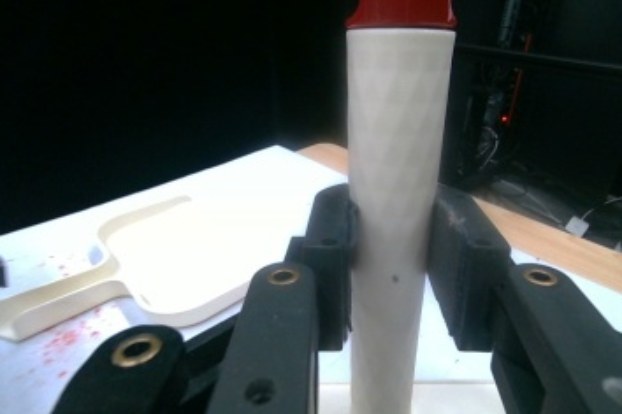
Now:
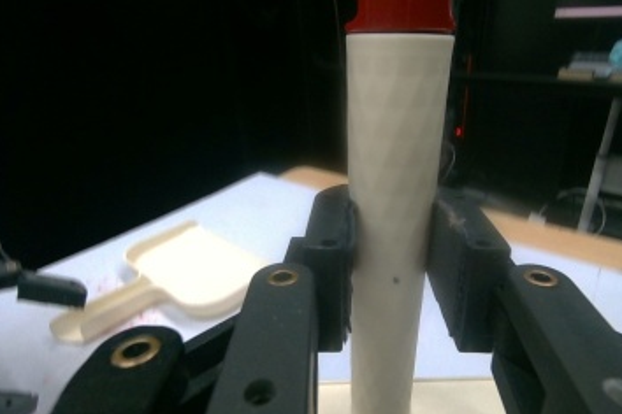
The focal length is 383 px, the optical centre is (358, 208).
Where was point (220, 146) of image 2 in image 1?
[248, 108]
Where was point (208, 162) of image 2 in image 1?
[234, 123]
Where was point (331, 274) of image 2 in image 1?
on the gripper
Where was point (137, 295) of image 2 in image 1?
[97, 284]
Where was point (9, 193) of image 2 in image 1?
[24, 136]
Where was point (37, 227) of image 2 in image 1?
[51, 174]
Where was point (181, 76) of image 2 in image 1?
[213, 28]
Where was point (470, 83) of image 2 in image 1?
[528, 64]
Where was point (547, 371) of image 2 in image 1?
on the gripper
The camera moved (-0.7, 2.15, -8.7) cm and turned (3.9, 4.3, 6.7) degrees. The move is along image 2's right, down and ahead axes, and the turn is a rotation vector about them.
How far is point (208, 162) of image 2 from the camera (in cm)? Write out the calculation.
In image 1: (234, 123)
Lens distortion: small
With the camera's turn undone = (234, 123) rotated by (-3.9, -4.3, -6.7) degrees = (195, 165)
Shift in x = 195 - 208 = -13 px
Pixels from centre = 195 - 358 = -163 px
Depth = (focal length * move right - pixels from centre * move ahead) / shift = (383 * (-0.7) - (-163) * (-8.7)) / (-13) = (-268.1 - 1418.1) / (-13) = -1686.2 / (-13) = 129.7 cm
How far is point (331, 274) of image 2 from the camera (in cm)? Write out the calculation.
In image 1: it moves with the camera, so can't triangulate
Estimated depth ≈ 7.8 cm
